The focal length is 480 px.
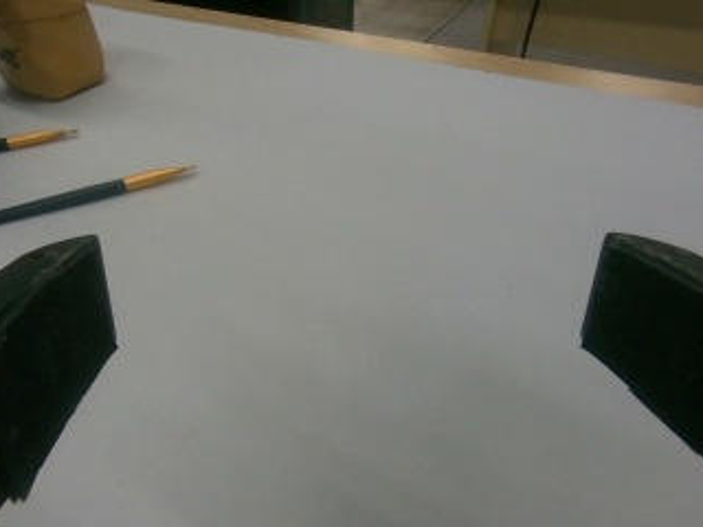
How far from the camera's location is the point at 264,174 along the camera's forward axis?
28.1 centimetres

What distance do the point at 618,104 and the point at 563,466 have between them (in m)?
0.293

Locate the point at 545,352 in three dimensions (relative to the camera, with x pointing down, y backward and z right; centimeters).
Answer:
(3.5, -19.3, 7.5)

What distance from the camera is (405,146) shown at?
0.309 m

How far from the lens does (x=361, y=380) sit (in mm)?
181

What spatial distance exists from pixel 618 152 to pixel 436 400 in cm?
22.0

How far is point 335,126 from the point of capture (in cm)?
32.6

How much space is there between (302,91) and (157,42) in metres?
0.181

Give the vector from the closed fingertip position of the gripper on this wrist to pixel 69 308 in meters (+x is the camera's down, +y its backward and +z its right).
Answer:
(0.000, 0.044, -0.042)

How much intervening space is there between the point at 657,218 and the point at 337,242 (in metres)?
0.165

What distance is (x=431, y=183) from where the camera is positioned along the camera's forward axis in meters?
0.278

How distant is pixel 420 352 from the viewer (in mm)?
192

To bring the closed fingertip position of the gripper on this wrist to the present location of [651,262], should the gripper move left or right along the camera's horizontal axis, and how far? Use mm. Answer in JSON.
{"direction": "right", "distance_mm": 48}

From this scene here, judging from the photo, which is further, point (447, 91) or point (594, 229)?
point (447, 91)

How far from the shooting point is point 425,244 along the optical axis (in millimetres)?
239

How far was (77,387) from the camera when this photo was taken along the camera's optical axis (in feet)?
0.233

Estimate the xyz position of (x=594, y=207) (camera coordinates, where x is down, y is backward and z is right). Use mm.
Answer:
(-30, -264, 128)

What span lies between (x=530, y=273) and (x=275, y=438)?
13.6cm

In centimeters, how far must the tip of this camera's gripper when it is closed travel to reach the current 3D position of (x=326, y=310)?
9.5

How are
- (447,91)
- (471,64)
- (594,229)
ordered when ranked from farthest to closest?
(471,64)
(447,91)
(594,229)

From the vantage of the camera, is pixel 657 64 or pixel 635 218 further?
pixel 657 64

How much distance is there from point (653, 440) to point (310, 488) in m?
0.115

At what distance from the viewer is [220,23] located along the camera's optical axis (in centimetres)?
53.8

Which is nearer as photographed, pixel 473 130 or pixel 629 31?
pixel 473 130

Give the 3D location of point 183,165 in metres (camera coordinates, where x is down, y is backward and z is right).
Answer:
(-0.060, -0.287, -0.104)

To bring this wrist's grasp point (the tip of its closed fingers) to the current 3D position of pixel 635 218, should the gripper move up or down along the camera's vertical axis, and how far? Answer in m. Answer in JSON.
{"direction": "up", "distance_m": 0.030}

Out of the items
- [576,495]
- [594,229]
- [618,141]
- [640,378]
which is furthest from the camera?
[618,141]
